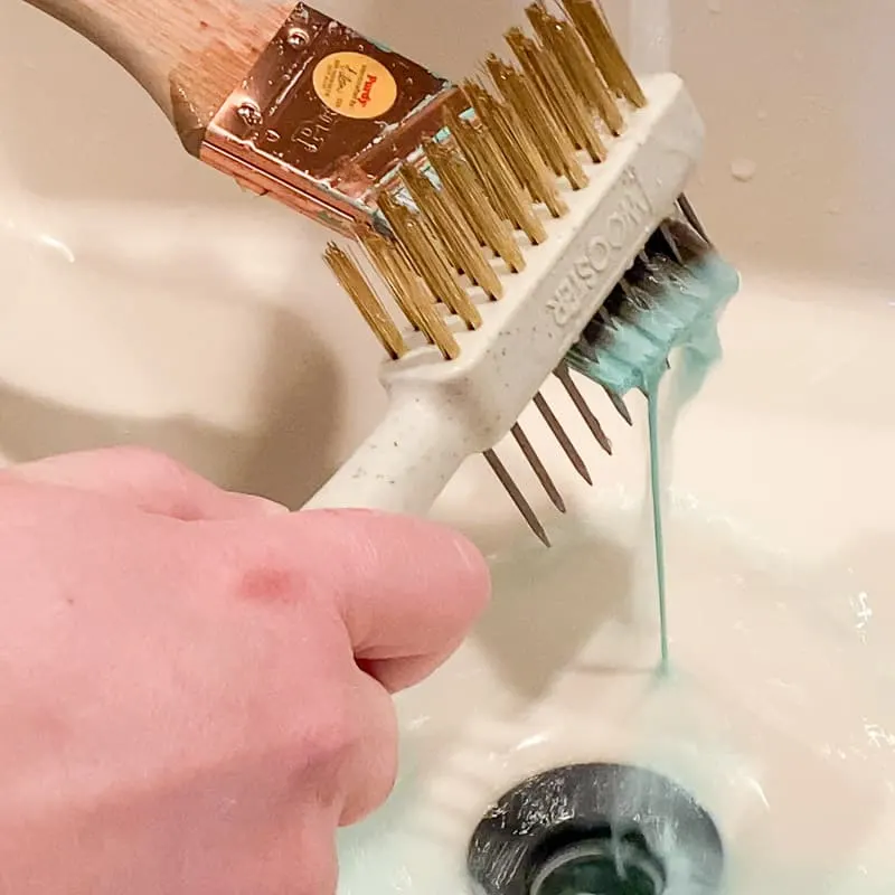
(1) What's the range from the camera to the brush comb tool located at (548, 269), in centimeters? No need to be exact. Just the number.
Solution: 43
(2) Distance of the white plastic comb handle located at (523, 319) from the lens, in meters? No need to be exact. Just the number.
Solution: 0.43
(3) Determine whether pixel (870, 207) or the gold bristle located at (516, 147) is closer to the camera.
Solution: gold bristle located at (516, 147)
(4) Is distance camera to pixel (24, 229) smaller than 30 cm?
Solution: no
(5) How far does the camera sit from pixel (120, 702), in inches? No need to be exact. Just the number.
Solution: 13
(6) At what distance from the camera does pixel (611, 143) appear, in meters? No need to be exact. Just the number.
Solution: 0.44
